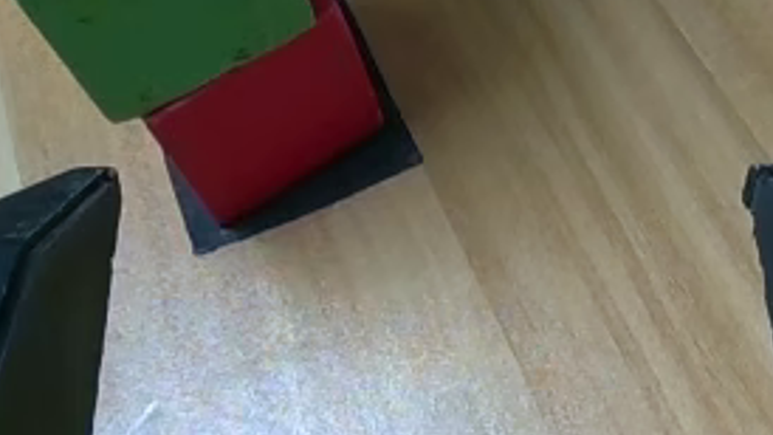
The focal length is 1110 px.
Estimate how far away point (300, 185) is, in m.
0.229
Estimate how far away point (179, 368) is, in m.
0.214
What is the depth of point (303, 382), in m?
0.206
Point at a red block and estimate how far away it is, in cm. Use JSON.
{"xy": [297, 105], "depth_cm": 21.3}
